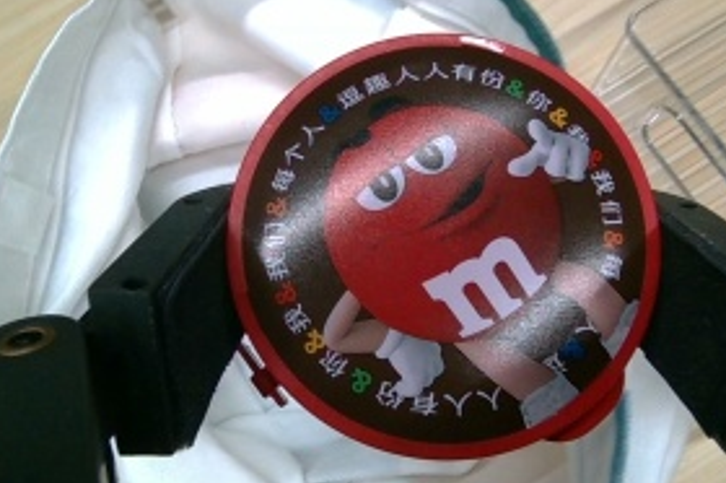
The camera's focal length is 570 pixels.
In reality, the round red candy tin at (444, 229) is 59 millimeters wide.
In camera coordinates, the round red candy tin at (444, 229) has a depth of 75 millimeters.
